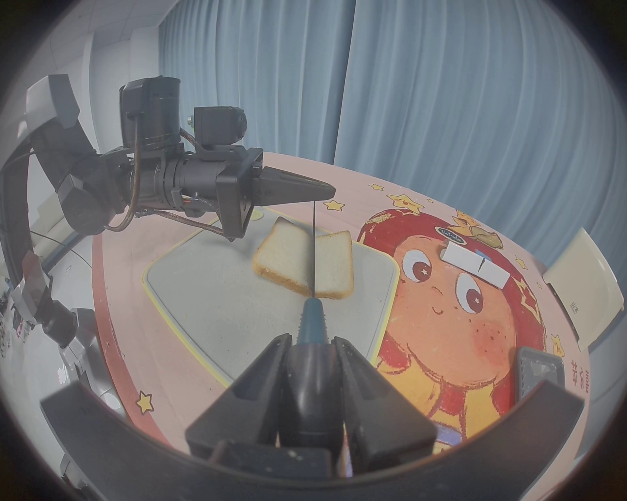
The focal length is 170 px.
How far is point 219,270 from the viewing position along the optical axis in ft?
0.548

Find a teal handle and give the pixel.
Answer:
(312, 323)

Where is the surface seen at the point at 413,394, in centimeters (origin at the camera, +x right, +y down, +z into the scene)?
(7.8, 11.2, 9.5)

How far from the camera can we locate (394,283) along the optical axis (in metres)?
0.169

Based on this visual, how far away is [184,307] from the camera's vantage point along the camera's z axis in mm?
132

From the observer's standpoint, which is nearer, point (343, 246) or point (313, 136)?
point (343, 246)

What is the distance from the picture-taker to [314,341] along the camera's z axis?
2.81 inches

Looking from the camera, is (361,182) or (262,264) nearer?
(262,264)

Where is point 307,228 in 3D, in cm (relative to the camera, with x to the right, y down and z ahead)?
(-0.9, -3.0, 23.0)

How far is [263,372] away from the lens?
0.186 ft

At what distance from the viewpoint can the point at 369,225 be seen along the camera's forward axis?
9.86 inches

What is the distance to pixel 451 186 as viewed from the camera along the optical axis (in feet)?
2.127

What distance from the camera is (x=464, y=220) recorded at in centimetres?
31.2

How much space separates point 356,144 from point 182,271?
95.9 cm

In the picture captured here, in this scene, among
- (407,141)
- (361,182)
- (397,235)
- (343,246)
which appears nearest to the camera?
(343,246)

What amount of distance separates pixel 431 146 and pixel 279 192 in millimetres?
878

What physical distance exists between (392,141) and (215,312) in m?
0.981

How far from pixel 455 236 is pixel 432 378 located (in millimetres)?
259
